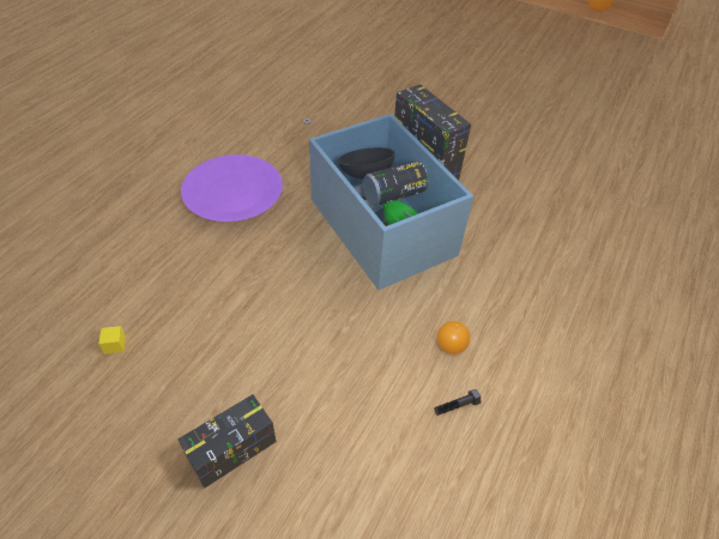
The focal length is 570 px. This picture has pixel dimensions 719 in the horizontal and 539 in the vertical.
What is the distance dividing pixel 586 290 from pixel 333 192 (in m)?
0.554

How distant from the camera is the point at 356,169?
1.153 metres

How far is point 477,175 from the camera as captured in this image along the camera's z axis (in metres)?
1.395

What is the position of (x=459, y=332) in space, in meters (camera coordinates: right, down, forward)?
(0.179, 0.112, 1.026)

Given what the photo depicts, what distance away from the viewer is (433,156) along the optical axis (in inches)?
45.90

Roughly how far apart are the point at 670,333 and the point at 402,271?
533 millimetres

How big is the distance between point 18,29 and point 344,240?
1.331m

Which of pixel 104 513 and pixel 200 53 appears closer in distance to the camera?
pixel 104 513

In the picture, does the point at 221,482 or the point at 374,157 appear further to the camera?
the point at 374,157

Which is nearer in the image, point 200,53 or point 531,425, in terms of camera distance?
point 531,425

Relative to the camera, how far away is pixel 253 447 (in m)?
0.898

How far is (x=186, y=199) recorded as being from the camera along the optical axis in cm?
127.5

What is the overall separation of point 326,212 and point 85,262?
50.6cm

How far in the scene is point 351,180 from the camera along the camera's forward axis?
4.358 ft

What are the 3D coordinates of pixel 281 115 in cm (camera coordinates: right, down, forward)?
(-20.8, -40.8, 152.5)

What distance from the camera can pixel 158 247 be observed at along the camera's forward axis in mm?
1208

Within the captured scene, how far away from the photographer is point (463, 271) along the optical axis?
1193mm

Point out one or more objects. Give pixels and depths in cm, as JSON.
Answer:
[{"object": "plate", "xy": [231, 188], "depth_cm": 132.7}, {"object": "bolt", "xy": [459, 403], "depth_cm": 97.5}, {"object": "cube", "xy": [112, 339], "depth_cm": 101.6}, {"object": "bowl", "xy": [366, 158], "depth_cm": 125.0}]
